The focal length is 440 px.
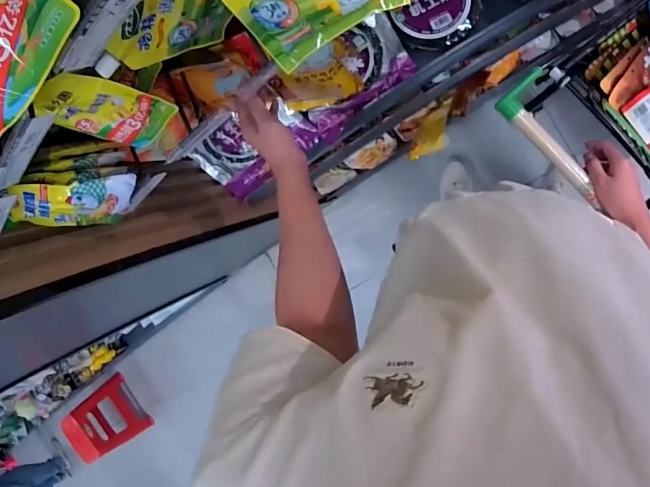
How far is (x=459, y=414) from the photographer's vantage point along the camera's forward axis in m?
0.20

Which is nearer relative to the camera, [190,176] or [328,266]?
[328,266]

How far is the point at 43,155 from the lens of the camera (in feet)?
1.56

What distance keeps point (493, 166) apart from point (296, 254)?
48.45 inches

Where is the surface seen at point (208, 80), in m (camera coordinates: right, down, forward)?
(-0.202, -0.260, 0.673)

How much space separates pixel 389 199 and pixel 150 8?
149.3 cm

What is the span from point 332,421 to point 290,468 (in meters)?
0.04

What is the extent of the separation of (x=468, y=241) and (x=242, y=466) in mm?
261

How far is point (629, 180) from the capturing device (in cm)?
49.1

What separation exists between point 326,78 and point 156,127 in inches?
10.54

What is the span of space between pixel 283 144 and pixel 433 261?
0.30 meters

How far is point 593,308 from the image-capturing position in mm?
254

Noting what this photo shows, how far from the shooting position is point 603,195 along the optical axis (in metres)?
0.50

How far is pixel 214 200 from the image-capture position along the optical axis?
1.05 metres

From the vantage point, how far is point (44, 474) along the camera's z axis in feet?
16.56

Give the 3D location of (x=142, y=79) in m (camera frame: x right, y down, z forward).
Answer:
(-0.231, -0.192, 0.479)

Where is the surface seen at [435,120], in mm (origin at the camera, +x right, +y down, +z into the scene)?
(333, -383, 1302)

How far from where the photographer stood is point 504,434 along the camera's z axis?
18.7 centimetres

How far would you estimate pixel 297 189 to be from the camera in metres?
0.58
